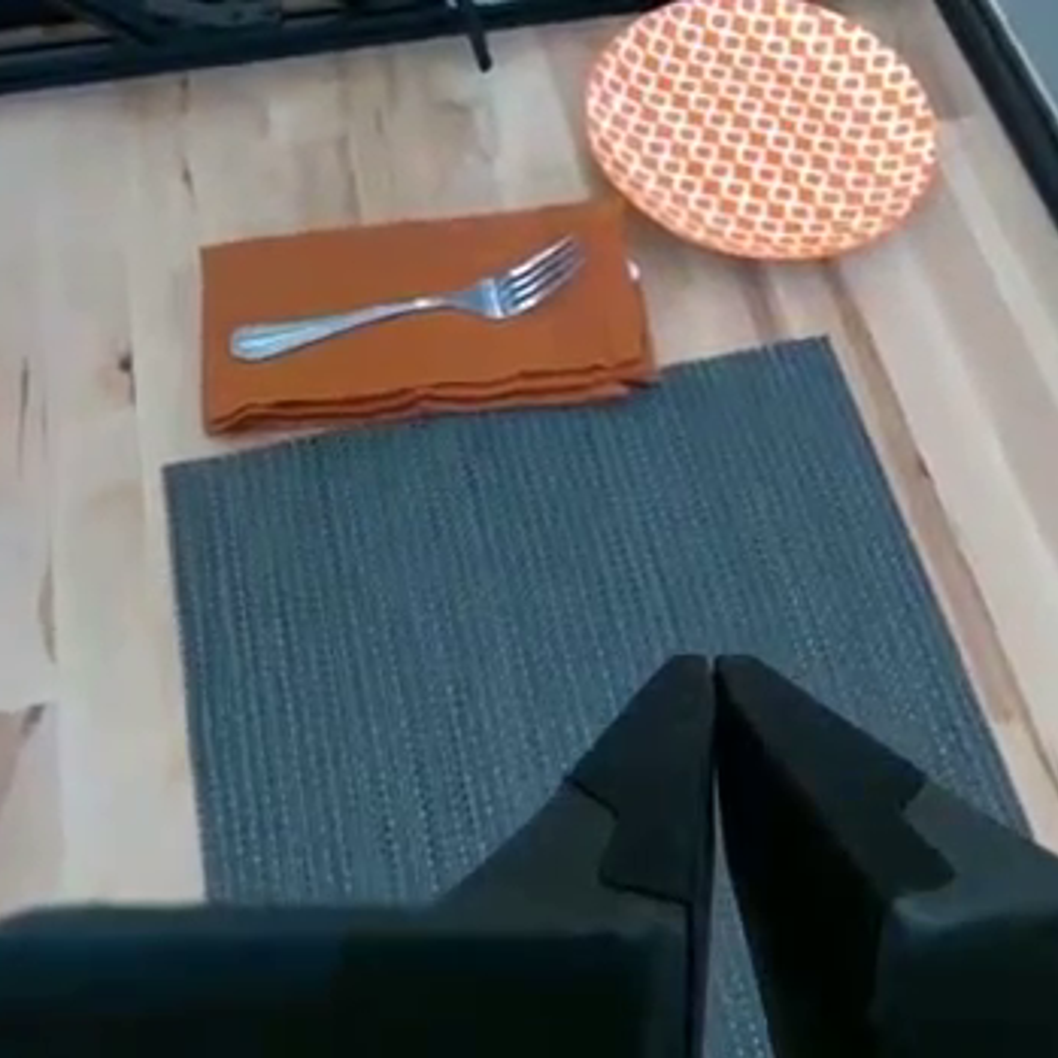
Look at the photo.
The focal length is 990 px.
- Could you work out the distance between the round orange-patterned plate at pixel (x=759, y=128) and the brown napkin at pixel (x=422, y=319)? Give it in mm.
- 243 mm
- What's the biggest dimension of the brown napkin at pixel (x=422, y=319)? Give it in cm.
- 23.1 cm
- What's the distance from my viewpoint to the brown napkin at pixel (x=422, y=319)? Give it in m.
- 0.525 m
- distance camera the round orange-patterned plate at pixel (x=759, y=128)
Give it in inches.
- 23.5 in
